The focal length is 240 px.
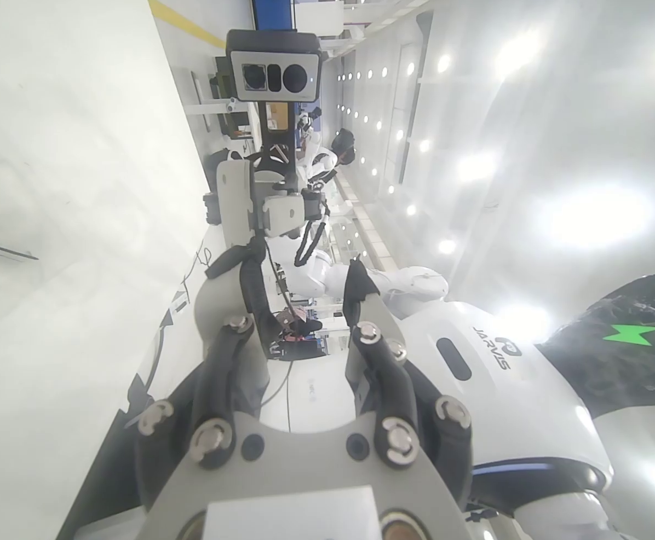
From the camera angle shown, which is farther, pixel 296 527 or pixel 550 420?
pixel 550 420

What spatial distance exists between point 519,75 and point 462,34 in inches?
58.34

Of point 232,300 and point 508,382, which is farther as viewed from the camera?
point 508,382

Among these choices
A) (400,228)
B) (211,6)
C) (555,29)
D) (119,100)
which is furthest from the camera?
(400,228)

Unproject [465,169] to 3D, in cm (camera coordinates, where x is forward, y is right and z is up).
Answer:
(460.8, 245.3, 180.1)

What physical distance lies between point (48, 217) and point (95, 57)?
0.26 metres

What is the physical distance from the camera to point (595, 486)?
0.31m

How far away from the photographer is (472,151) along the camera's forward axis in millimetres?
4449

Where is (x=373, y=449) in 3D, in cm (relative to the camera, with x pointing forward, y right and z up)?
(6.0, 1.1, -4.4)

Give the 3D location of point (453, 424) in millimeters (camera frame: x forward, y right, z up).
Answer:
(72, 36, -45)

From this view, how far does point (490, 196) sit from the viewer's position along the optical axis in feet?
13.97

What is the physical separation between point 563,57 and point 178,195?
487.8 centimetres

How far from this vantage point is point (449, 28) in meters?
4.56

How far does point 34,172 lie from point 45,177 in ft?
0.04

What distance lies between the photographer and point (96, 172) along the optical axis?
305 millimetres

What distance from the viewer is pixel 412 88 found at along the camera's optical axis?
549.3 cm

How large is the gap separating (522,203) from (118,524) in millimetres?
4962

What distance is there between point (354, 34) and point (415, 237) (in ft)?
16.04

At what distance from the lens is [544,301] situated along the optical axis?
377.6 centimetres

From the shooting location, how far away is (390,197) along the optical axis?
6.60m

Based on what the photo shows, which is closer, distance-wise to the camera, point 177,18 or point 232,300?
point 232,300

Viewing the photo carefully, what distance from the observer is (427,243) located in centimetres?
561.6

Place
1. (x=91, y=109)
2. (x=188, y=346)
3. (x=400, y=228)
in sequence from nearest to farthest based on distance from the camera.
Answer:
(x=91, y=109) < (x=188, y=346) < (x=400, y=228)
